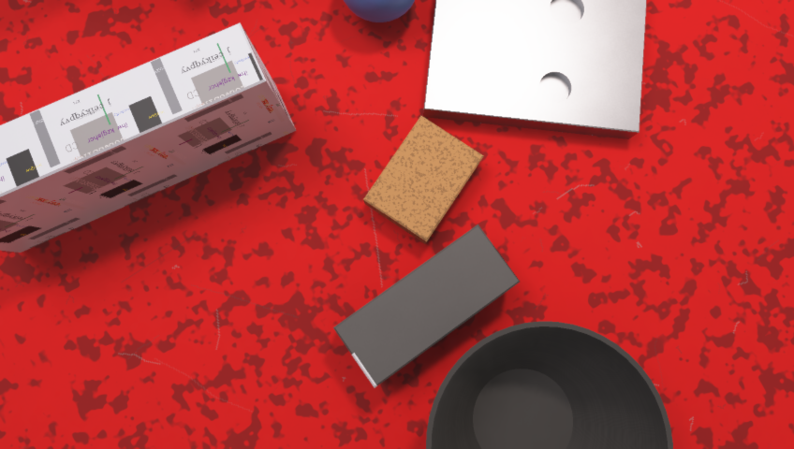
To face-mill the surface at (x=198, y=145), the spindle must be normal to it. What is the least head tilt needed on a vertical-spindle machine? 90 deg.
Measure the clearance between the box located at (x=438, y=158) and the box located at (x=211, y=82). 5 centimetres.
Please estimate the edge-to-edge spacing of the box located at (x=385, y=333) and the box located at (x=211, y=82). 10 centimetres.
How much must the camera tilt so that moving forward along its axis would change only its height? 7 deg.
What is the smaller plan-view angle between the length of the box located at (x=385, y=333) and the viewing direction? 53 deg.
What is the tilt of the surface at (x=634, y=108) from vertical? 90 deg.
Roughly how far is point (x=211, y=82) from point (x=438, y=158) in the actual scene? 11 centimetres.
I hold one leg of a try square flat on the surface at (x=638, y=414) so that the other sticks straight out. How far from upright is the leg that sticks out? 66 deg.
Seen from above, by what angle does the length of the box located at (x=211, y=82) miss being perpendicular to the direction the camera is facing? 25 deg.
